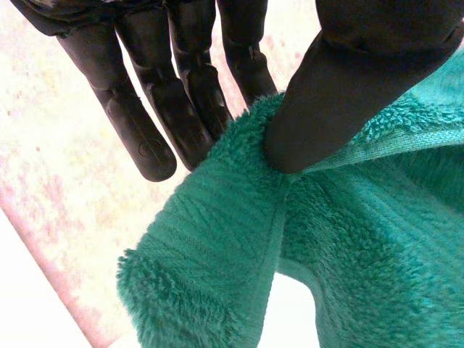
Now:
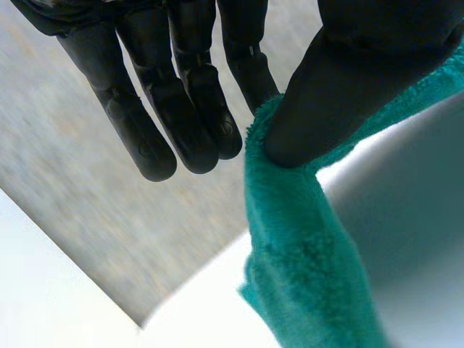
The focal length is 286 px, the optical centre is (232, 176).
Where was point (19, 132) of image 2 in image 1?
[28, 158]
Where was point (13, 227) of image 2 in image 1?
[3, 244]
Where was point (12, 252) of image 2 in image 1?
out of view
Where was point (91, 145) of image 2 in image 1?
[90, 180]
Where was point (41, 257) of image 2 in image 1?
[22, 277]
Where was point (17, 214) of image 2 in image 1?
[8, 231]
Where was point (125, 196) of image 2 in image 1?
[111, 231]
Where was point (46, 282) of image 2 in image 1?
[22, 303]
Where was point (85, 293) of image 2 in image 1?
[54, 316]
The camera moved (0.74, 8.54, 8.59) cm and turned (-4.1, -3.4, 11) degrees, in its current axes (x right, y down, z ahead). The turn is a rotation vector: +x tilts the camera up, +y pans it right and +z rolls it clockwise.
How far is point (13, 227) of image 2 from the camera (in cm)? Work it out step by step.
In image 1: (3, 244)
Lens distortion: small
Corrected for the turn = (3, 244) rotated by (4.1, 3.4, -11) degrees = (47, 259)
Shift in x = 47 - 13 = 34 px
Pixels from centre = 47 - 232 = -185 px
Depth = (focal length * move right - pixels from centre * move ahead) / shift = (286 * 0.74 - (-185) * 8.59) / 34 = (211.64 - (-1589.15)) / 34 = 1800.79 / 34 = 53.0 cm
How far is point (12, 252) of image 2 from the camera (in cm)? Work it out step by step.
In image 1: out of view, so can't triangulate
Depth ~ 47.3 cm
